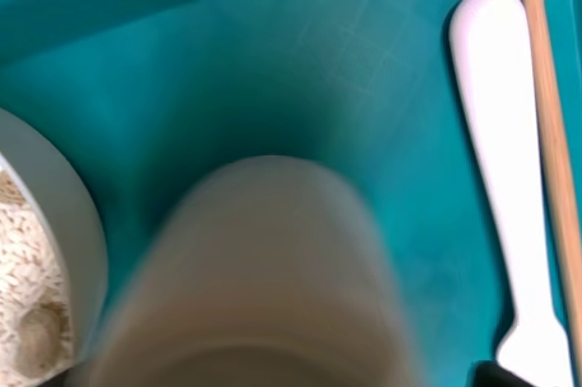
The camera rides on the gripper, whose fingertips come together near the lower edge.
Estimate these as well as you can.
<question>With respect to the gripper, is the white fork located at x=489, y=37 located on the left or on the right?</question>
<answer>right</answer>
<question>Up or down relative to the camera picture to get the arm pointing at the white fork located at x=489, y=37?</question>
<answer>up</answer>
<question>how far is the white fork located at x=489, y=37 in front of gripper along the direction its pointing
(in cm)</question>
<answer>5.8 cm</answer>
